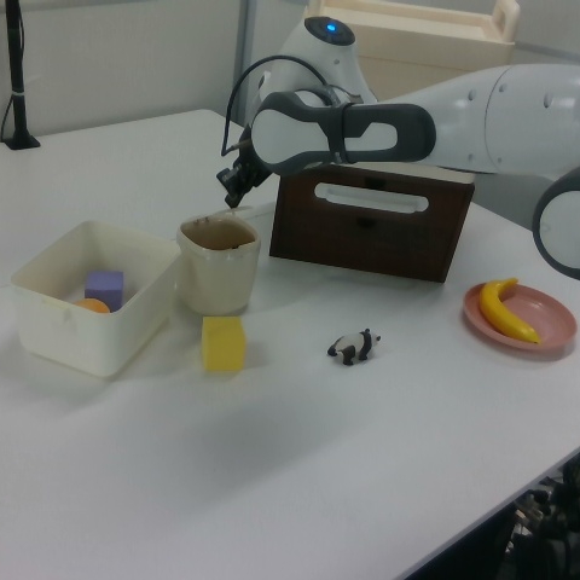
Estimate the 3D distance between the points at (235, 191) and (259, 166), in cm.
7.6
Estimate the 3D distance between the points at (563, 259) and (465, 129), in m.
0.179
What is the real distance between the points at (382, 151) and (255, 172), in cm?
34.9
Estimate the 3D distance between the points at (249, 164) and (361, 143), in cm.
31.9
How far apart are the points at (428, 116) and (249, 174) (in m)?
0.408
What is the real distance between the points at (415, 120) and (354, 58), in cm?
21.1
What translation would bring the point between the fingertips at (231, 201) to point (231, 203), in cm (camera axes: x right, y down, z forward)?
0.0, 0.6, -1.4
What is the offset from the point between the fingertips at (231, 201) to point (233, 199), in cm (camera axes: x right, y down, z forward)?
0.4, 0.0, -2.0
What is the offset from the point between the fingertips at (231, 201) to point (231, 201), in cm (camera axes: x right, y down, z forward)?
0.0, 0.3, -2.2
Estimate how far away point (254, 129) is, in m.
0.907
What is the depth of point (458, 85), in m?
0.754
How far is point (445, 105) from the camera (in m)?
0.751
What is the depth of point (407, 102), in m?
0.770
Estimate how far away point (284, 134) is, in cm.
87.3
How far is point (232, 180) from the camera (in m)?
1.121
